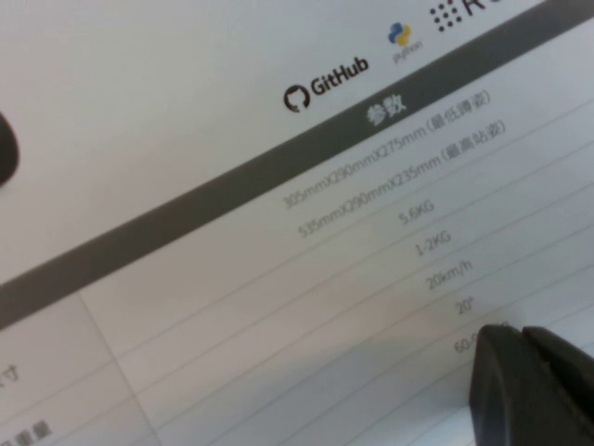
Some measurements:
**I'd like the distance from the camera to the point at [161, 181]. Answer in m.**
Around 0.108 meters.

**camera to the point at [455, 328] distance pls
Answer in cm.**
11.4 centimeters or so.

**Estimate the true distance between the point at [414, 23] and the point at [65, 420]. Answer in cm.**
Around 10.3 centimeters.

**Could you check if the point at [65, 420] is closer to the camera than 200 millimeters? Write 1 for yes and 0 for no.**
1

